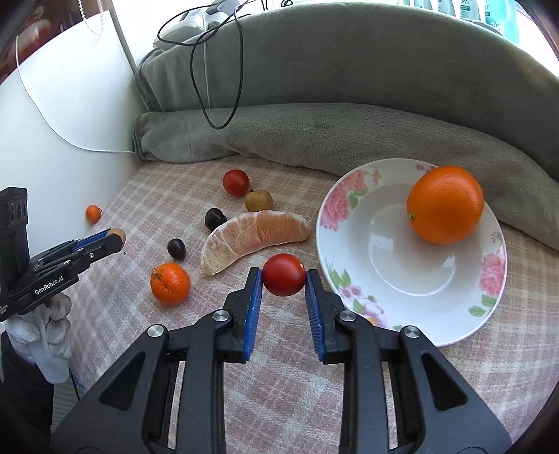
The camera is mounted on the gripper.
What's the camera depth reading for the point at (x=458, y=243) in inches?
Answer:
5.7
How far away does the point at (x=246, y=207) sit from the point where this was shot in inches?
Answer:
8.6
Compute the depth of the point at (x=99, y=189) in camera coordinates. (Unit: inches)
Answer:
12.9
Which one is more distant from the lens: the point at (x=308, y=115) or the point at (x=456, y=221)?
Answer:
point at (x=308, y=115)
